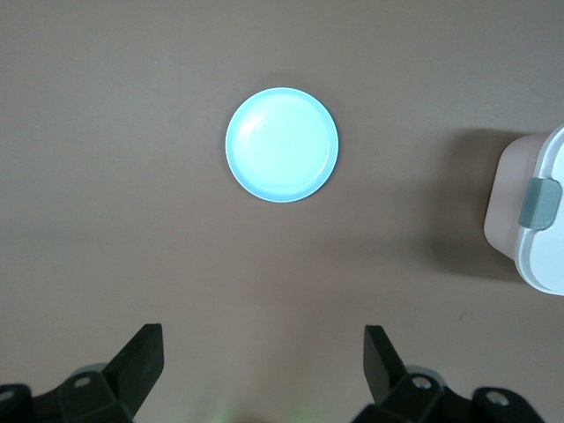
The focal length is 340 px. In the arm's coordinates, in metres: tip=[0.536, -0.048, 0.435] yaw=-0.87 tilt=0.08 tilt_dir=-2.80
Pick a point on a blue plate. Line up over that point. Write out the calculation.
Blue plate: pixel (280, 140)
Where the gripper would land: (285, 210)
Error right in the image ~ -0.006 m
Error up in the image ~ 0.120 m
Image right, in the arm's axes = (cos(yaw), sin(yaw)) = (cos(-0.87), sin(-0.87)) = (0.645, -0.764)
Image up, in the arm's axes = (-sin(yaw), cos(yaw)) = (0.764, 0.645)
Move = error right * image right + error up * image up = -0.006 * (0.645, -0.764) + 0.120 * (0.764, 0.645) = (0.088, 0.082) m
New position = tip + move = (0.536, -0.048) + (0.088, 0.082) = (0.624, 0.034) m
Length of the move = sqrt(0.088**2 + 0.082**2) = 0.120 m
Lined up to begin with (within 0.02 m)? 0.120 >= 0.02, so no
